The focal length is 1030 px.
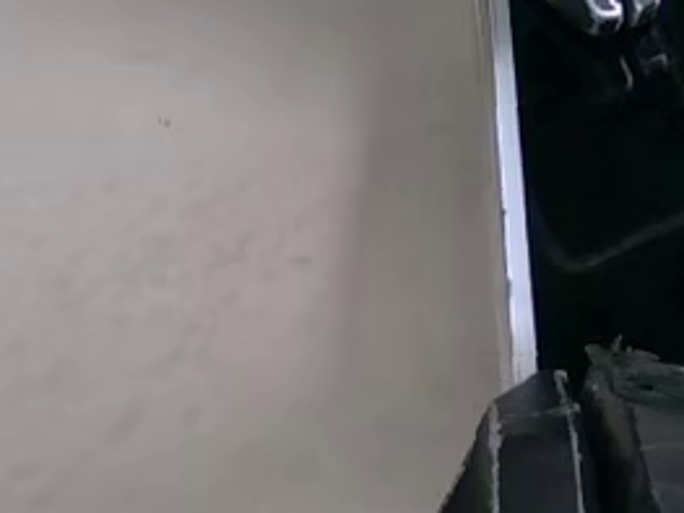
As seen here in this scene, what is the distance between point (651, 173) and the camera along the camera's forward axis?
123 mm

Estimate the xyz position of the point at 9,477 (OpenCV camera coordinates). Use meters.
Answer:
(-0.044, 0.030, 0.142)

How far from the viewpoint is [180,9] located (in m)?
0.174

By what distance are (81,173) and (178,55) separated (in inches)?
0.95

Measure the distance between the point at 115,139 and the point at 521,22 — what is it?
0.217 ft

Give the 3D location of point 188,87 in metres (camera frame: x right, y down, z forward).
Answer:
(-0.023, -0.026, 0.166)

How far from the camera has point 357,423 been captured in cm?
12.8

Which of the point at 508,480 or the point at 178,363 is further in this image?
the point at 178,363

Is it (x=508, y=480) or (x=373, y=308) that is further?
(x=373, y=308)

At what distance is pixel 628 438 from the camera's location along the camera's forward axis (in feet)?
0.237

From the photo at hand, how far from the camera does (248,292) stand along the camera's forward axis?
144 mm

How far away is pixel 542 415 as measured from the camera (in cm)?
7.9

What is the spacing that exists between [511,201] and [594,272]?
0.60 inches

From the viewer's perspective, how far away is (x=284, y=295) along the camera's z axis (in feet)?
0.465

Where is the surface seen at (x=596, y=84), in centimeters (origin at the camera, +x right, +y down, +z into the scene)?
(3.3, -2.2, 13.2)

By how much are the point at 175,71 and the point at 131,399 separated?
55 millimetres

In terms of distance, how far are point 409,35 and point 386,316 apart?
0.151 ft

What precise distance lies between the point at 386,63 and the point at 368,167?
18 mm

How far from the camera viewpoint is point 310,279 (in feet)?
0.464

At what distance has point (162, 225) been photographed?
156mm

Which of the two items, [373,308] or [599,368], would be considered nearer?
[599,368]
